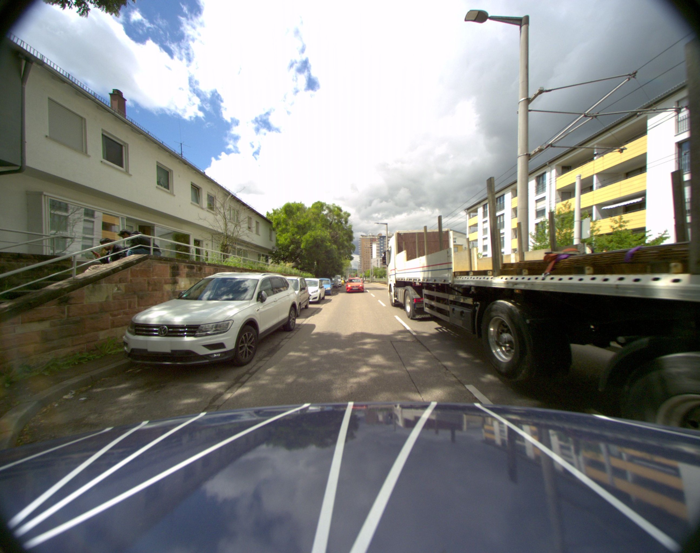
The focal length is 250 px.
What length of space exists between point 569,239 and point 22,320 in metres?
8.88

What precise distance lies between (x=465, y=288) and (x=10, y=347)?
6512mm

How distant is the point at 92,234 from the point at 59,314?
9.24 metres

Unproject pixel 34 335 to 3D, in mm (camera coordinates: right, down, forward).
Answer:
(-4504, 801, 3492)

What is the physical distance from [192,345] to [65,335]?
2.21 m

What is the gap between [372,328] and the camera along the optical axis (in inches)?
325

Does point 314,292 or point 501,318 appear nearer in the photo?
point 501,318

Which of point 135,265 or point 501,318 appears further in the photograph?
point 135,265

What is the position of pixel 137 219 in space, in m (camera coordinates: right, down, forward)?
(-10.33, -2.89, 11.88)

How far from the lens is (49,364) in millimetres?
3647

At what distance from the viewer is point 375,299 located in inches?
727

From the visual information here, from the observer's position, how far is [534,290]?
2.85 meters

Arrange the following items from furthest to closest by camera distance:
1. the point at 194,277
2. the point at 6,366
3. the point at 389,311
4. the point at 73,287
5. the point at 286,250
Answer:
1. the point at 286,250
2. the point at 389,311
3. the point at 194,277
4. the point at 73,287
5. the point at 6,366

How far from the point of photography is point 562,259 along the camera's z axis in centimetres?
509

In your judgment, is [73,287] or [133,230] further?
[133,230]

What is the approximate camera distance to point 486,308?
4.72 metres

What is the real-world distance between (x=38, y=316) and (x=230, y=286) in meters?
2.64

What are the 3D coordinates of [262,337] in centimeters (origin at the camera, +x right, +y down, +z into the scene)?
(-181, 118, 502)

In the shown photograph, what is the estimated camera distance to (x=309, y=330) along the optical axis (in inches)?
305

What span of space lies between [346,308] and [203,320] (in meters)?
9.45

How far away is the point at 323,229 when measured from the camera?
25439mm

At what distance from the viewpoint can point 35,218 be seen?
7746 mm

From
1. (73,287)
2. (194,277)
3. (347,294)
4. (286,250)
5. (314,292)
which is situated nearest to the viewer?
(73,287)
